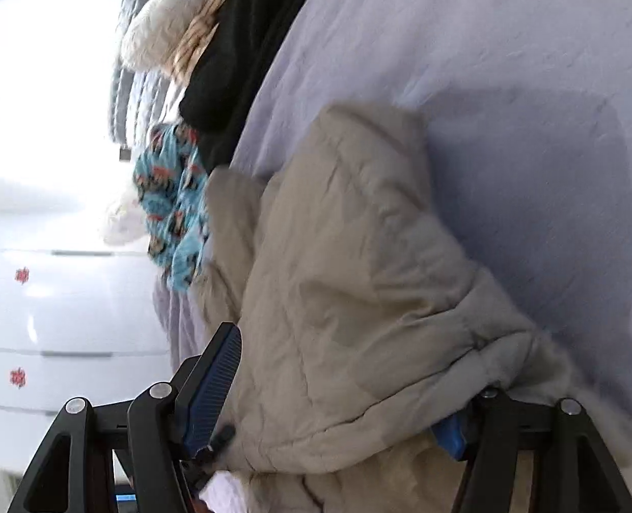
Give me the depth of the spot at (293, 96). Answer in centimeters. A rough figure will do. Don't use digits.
Thirty-one centimetres.
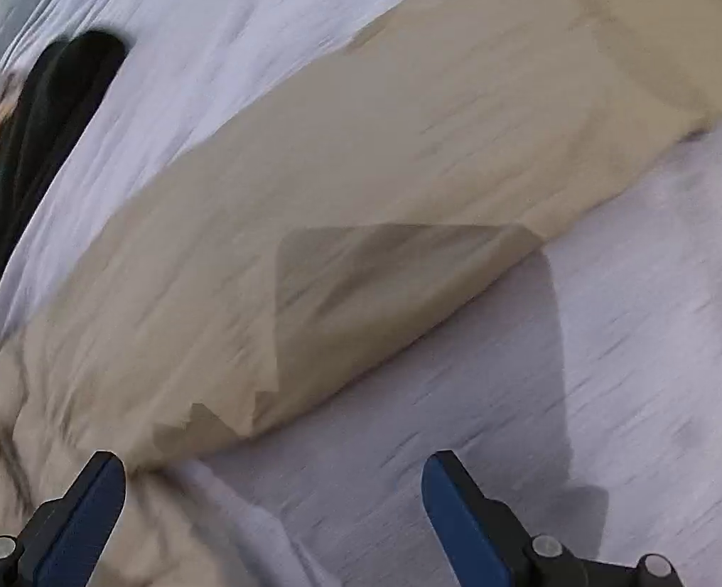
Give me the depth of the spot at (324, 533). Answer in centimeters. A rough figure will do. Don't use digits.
Fifteen centimetres.
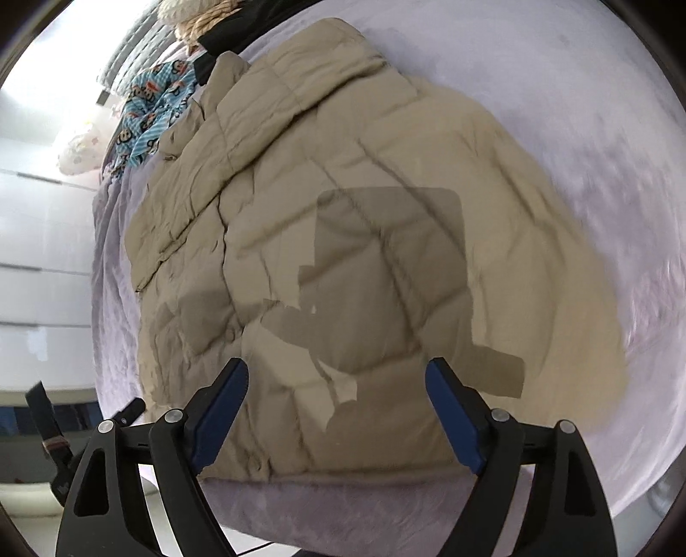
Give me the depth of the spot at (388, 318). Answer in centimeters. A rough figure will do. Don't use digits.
Sixteen centimetres.
